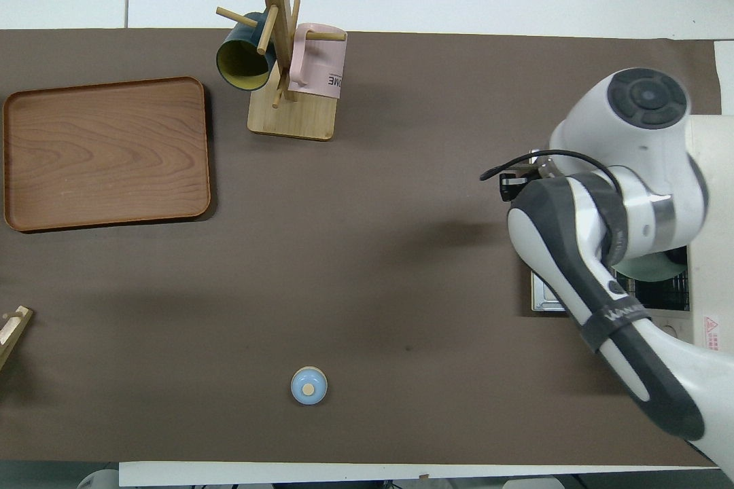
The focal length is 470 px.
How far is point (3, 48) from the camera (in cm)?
88.2
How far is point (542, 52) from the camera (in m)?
0.886
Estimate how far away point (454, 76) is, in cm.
88.2
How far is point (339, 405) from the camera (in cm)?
83.1
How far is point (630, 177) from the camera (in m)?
0.431
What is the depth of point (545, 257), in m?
0.451
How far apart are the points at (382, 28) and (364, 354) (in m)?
0.611
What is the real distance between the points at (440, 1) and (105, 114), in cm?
66.9
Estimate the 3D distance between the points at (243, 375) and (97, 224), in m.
0.382
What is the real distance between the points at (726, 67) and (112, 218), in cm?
118.5
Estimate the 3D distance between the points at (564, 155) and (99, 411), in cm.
82.6
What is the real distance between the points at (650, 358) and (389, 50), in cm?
70.6
